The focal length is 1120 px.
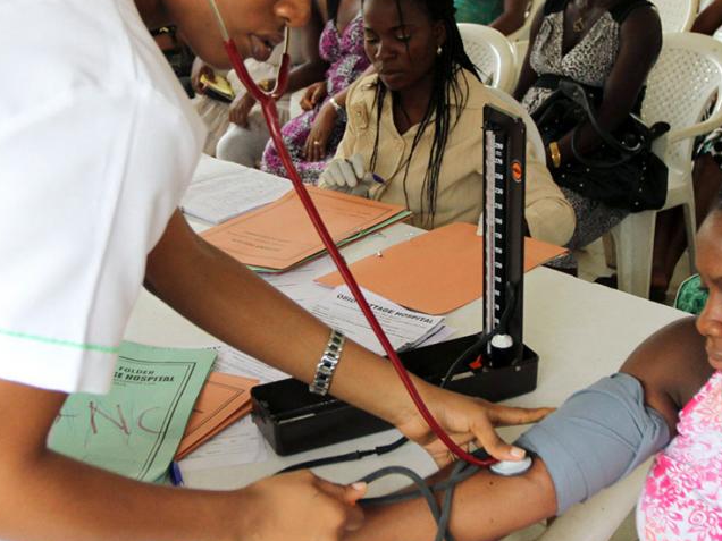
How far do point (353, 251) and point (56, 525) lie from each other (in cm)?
119

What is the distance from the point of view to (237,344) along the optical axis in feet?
3.95

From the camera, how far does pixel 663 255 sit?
11.3ft

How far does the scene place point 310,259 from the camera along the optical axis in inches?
72.6

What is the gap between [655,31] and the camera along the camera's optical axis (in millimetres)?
3073

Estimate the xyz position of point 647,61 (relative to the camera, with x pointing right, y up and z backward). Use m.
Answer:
(0.79, 0.57, -3.06)

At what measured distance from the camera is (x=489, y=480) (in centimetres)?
119

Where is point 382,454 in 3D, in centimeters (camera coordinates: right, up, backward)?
(2, -21, -128)

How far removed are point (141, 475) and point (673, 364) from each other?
0.60 m

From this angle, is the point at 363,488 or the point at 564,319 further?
the point at 564,319

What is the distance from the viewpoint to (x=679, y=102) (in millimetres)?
3266

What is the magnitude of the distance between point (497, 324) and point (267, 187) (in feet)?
3.06

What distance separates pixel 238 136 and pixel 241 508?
2.81m

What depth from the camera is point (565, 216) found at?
7.24 feet

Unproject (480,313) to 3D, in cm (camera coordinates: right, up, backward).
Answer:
(17, -6, -162)

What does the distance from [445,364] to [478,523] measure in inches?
10.4

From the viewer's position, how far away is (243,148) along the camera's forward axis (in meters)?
3.61

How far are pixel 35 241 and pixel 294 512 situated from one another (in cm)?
39

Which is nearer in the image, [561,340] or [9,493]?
[9,493]

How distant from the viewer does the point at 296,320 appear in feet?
3.97

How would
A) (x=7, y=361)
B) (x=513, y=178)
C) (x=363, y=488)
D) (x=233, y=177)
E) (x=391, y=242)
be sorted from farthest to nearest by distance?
(x=233, y=177) → (x=391, y=242) → (x=513, y=178) → (x=363, y=488) → (x=7, y=361)

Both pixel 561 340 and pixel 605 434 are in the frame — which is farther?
pixel 561 340

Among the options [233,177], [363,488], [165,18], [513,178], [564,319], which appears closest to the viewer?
[165,18]
